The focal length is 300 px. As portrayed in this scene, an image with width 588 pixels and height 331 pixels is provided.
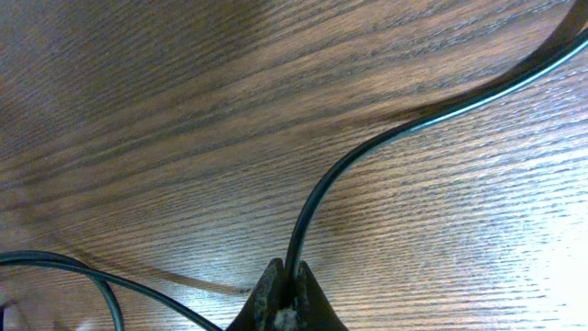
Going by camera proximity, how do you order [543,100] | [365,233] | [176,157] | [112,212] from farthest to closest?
[112,212] > [176,157] > [365,233] > [543,100]

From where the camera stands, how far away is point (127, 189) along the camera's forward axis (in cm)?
13.6

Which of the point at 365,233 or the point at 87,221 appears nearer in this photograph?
the point at 365,233

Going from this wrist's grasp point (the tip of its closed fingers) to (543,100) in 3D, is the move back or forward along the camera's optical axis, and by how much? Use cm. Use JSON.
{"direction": "back", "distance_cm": 1.7}

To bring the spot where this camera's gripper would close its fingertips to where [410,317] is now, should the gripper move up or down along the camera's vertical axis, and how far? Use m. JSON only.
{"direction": "down", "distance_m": 0.019}

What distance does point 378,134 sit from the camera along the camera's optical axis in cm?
9.4

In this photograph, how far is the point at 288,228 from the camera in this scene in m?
0.112

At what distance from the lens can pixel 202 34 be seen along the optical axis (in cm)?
10.7

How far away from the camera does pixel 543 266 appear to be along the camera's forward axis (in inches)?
3.39

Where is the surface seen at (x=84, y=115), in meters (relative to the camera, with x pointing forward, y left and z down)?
(0.135, 0.094, -0.022)

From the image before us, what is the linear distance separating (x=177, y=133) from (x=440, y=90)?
95mm

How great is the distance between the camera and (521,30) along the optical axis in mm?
76

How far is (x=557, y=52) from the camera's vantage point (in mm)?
75

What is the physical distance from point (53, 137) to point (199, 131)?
0.087 metres

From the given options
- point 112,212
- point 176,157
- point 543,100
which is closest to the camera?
point 543,100

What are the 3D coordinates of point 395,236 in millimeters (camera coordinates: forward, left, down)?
(99, -35, 24)

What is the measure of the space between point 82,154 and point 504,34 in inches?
6.73

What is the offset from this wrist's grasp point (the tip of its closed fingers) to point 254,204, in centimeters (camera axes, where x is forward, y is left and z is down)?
(2.0, 1.4, -1.9)

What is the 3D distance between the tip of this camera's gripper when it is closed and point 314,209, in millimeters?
23

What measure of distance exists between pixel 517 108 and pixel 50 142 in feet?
0.636

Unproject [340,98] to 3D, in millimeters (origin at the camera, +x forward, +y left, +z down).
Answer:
(95, -16, -21)

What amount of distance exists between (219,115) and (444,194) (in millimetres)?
81

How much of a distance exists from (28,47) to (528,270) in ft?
0.715

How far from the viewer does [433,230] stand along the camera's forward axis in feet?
0.310

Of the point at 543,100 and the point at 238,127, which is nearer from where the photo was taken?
the point at 543,100

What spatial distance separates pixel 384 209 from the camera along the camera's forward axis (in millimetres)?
98
